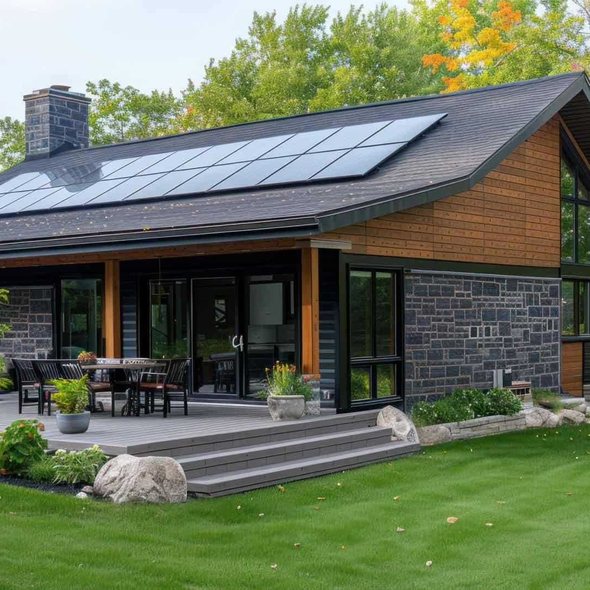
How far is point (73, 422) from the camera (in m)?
9.633
